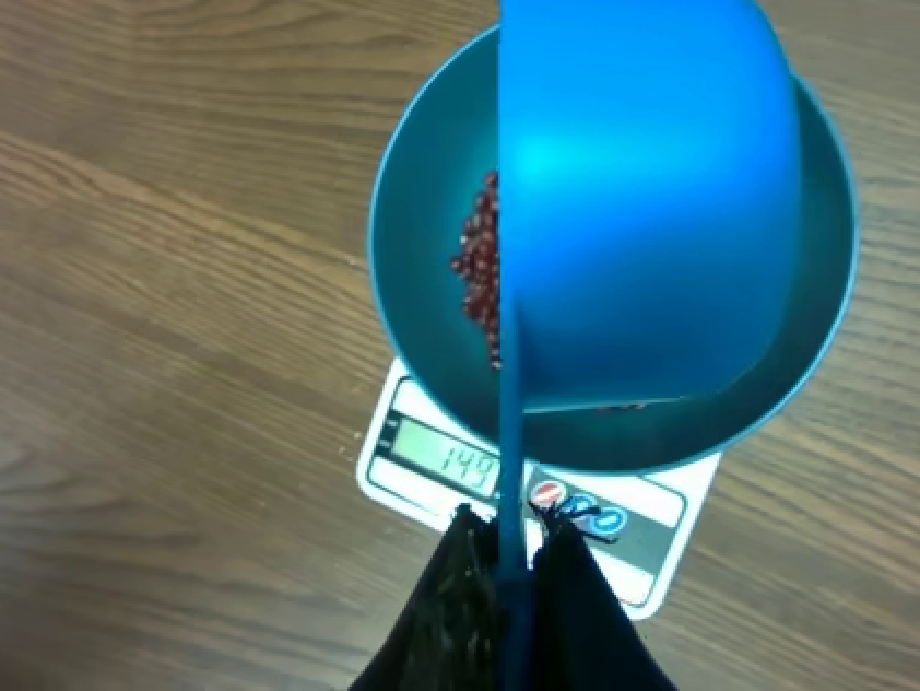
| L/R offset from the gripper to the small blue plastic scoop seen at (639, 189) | 1.4 centimeters to the right |
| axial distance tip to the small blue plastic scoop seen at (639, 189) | 2.0 centimeters |
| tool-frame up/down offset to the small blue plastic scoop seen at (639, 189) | 4.5 centimeters up |
